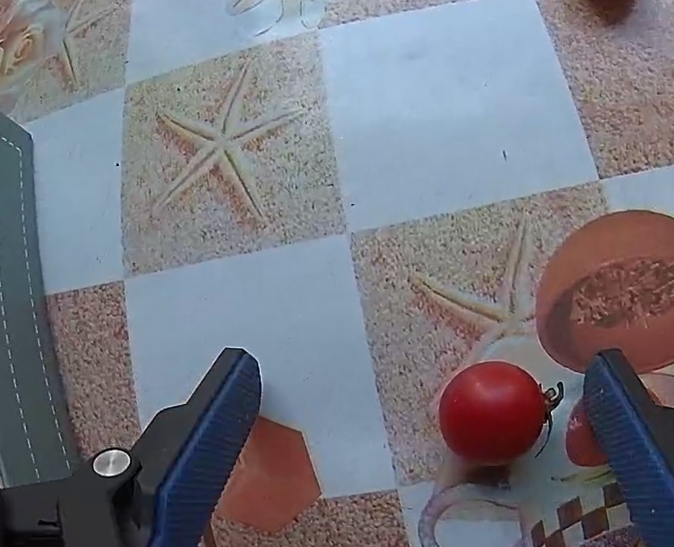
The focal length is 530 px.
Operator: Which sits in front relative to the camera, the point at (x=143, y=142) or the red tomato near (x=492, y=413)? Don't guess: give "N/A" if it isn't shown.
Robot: The red tomato near (x=492, y=413)
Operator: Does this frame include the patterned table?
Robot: Yes
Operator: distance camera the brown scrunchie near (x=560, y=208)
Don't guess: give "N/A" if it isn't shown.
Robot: N/A
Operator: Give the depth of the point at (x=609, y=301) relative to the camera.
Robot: 11.7 cm
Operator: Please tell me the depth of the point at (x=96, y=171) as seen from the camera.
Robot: 15.2 cm
